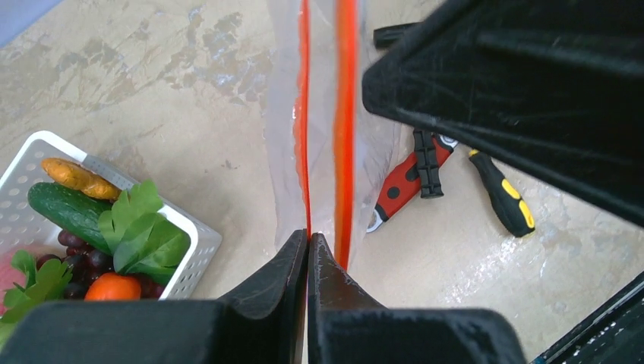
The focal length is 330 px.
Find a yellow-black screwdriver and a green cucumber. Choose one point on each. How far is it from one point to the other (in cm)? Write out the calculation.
Yellow-black screwdriver: pixel (512, 212), depth ≈ 32.6 cm
Green cucumber: pixel (72, 210), depth ≈ 30.2 cm
Gap in the image plane ≈ 42.3 cm
Depth gap = 32.6 − 30.2 = 2.4 cm
Straight-line distance = √(gap in the image plane² + depth gap²) = √(42.3² + 2.4²) = 42.4 cm
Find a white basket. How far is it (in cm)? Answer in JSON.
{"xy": [25, 227], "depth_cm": 36.1}
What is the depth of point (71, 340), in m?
0.03
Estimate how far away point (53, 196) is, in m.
0.30
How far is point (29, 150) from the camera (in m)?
0.32
